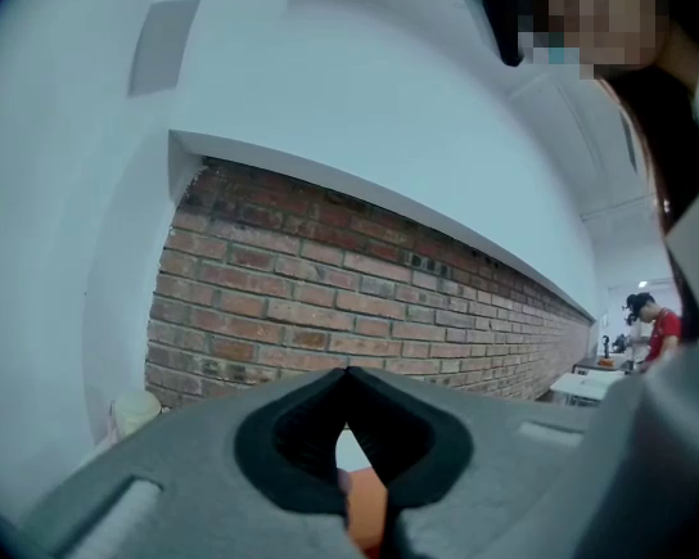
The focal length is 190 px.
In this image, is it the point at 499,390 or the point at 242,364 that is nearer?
the point at 242,364

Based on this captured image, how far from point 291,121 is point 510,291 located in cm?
120.7

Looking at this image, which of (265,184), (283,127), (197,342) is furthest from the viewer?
(265,184)

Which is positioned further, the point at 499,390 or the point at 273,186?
the point at 499,390

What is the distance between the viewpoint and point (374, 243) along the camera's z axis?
59.1 centimetres

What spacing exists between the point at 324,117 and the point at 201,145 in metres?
0.308

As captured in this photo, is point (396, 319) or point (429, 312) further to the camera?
point (429, 312)

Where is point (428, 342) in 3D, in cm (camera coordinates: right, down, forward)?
(27.6, 22.1, 63.5)

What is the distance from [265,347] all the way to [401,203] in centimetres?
52.8

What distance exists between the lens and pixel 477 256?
2.537 ft

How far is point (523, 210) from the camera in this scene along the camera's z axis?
758mm

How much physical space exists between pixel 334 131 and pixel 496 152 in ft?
2.875

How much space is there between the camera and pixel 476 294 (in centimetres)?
75.0

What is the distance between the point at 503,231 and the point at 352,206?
0.600m

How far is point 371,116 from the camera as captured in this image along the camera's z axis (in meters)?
0.450

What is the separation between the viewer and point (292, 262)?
49.9 cm

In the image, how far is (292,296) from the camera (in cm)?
49.2

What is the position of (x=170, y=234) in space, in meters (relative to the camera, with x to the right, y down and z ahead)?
(-0.462, -0.115, 0.387)

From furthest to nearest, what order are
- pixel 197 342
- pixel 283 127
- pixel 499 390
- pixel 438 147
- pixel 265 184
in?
1. pixel 499 390
2. pixel 438 147
3. pixel 265 184
4. pixel 197 342
5. pixel 283 127

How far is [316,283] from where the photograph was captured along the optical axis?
1.700 feet

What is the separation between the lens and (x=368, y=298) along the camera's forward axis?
56.8 centimetres

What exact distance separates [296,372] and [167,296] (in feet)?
1.262

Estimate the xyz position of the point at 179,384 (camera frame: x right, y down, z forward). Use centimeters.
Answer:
(-43.4, 27.2, 36.4)
